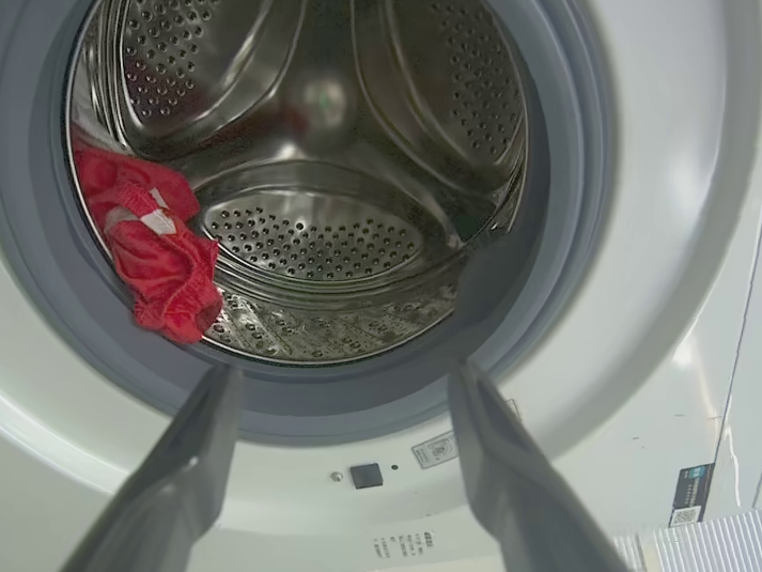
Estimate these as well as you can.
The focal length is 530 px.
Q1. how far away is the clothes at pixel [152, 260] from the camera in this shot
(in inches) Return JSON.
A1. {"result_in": 15.5}

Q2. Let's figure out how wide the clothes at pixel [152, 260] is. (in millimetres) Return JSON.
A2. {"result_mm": 63}

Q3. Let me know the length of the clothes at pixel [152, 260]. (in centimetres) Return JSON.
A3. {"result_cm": 16.2}

